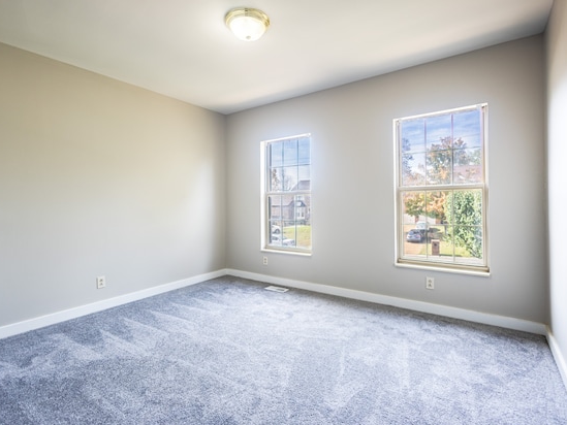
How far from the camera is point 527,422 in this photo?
1.67 metres

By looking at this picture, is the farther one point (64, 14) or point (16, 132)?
point (16, 132)

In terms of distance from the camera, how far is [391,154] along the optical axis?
3473 mm

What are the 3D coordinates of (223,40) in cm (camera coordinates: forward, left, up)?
(276, 53, 152)

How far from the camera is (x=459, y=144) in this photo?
3158mm

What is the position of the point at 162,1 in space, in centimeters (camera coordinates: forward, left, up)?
(223, 86, 151)

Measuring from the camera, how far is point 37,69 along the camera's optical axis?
9.79 ft

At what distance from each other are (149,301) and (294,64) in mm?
3148

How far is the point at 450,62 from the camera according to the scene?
122 inches

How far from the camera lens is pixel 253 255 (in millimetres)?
4760

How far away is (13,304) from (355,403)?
3.06m

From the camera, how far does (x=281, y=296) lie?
12.8 ft

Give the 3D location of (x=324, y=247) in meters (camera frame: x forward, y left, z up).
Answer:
(4.04, -0.53, -0.45)

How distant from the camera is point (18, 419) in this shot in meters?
1.71

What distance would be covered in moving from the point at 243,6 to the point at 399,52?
62.2 inches

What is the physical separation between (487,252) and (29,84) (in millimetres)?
4617

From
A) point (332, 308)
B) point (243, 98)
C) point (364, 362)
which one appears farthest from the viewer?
point (243, 98)

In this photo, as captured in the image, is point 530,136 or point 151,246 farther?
point 151,246

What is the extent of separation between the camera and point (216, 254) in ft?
16.1

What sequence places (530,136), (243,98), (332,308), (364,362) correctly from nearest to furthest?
(364,362), (530,136), (332,308), (243,98)

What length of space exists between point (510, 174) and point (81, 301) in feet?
14.5

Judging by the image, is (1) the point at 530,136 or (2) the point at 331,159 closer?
(1) the point at 530,136

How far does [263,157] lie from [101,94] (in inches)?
85.4
